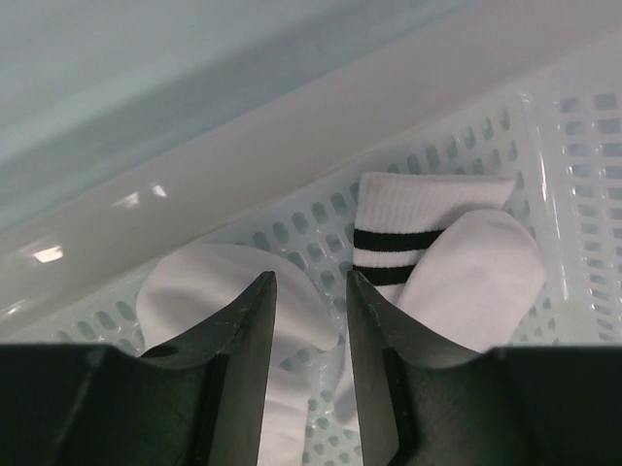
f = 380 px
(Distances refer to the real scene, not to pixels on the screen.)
Determine the distance from pixel (289,109) to pixel (159,281).
85mm.
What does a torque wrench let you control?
How tightly a fastener is turned
the depth at pixel (67,146)?
143mm.
Depth ordering question: pixel (122,109) in front of pixel (579,292) relative to the camera? Return a boolean.
True
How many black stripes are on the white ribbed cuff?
There are two black stripes on the cuff.
Estimate how far from the lens the striped sock at pixel (429,241) is.
176mm.
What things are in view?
In view are white socks, a pale perforated plastic basket and two dark gripper fingers.
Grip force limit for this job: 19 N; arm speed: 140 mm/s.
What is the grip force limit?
The grip force limit is 19 N.
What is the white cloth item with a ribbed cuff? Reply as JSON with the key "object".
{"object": "sock"}
